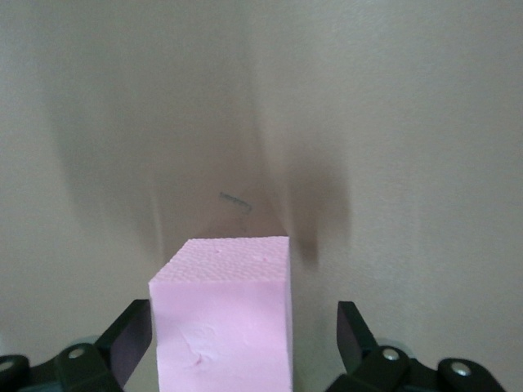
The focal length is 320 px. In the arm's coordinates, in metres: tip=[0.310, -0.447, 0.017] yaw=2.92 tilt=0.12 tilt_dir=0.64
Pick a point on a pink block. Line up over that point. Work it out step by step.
Pink block: at (222, 318)
Where the gripper would land: (244, 319)
Offset right in the image ≈ -0.003 m
Offset up in the image ≈ 0.022 m
Image right, in the arm's axes = (cos(yaw), sin(yaw)) = (cos(2.92), sin(2.92)) = (-0.976, 0.220)
Image up, in the arm's axes = (-sin(yaw), cos(yaw)) = (-0.220, -0.976)
Move = offset right × image right + offset up × image up = -0.003 × (-0.976, 0.220) + 0.022 × (-0.220, -0.976) = (-0.002, -0.022) m
New position = tip + move = (0.310, -0.447) + (-0.002, -0.022) = (0.308, -0.469) m
Distance to move = √((-0.002)² + (-0.022)²) = 0.022 m
Lined up to begin with (within 0.02 m)? 0.022 ≥ 0.02, so no
